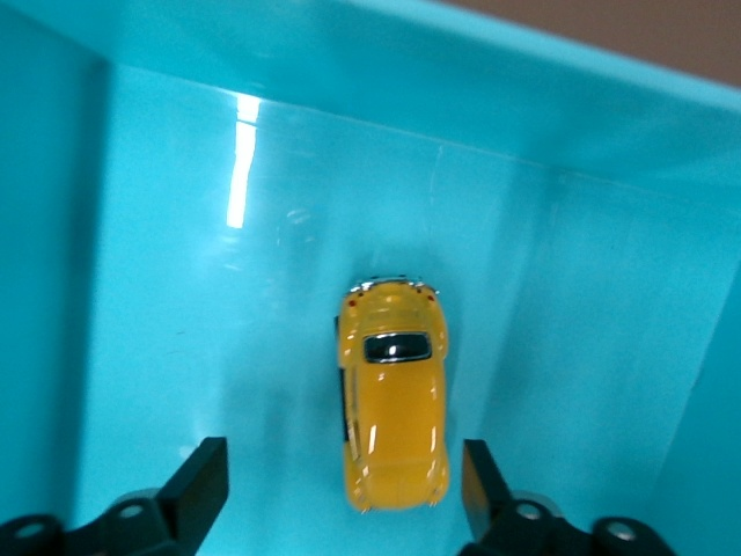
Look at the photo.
length (the car at (393, 410)) (cm) = 8.8
